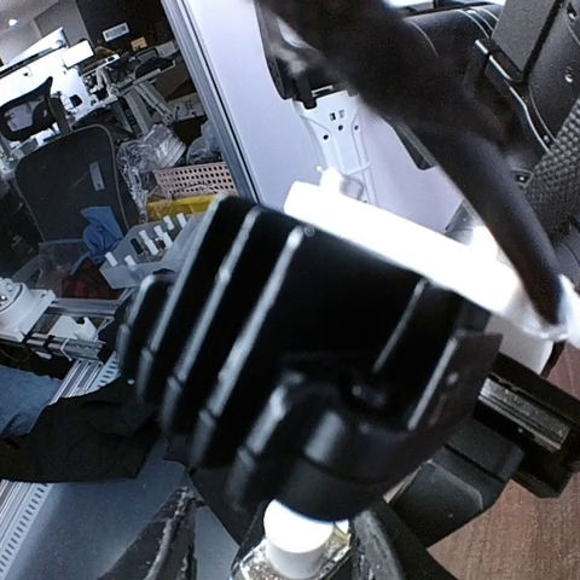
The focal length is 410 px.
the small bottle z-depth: 8 centimeters
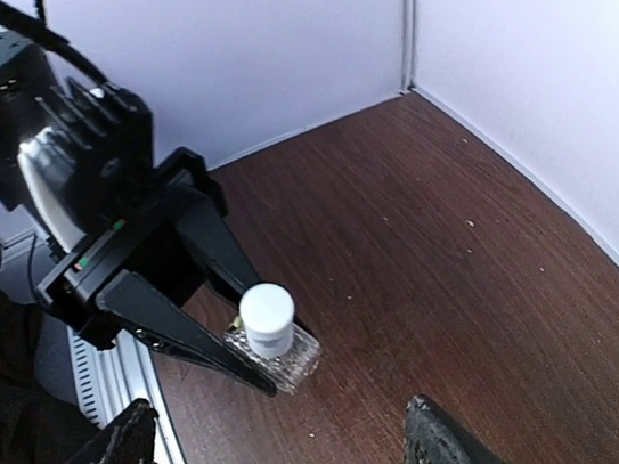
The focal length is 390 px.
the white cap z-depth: 11 centimeters
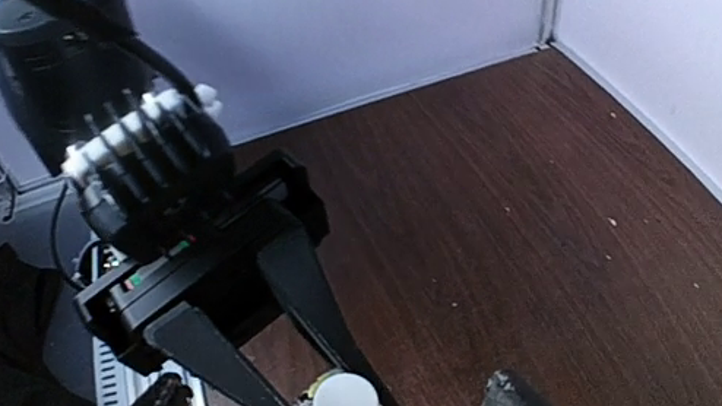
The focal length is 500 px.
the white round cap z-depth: 13 centimeters
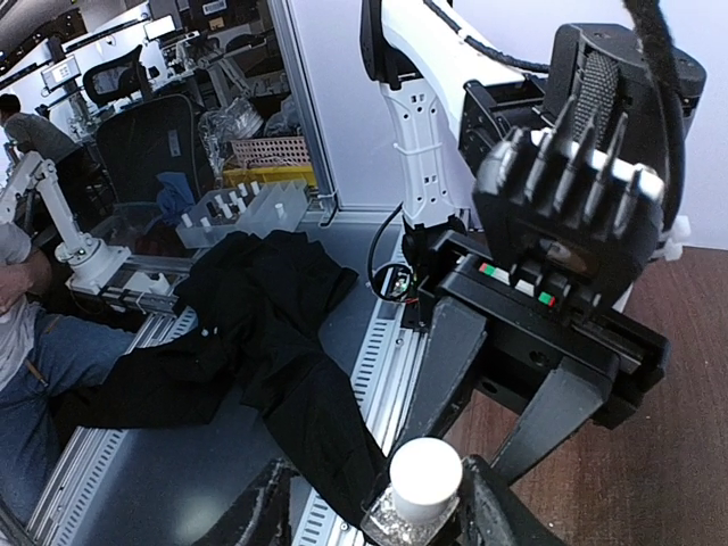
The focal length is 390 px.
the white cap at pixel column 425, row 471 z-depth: 7 centimeters
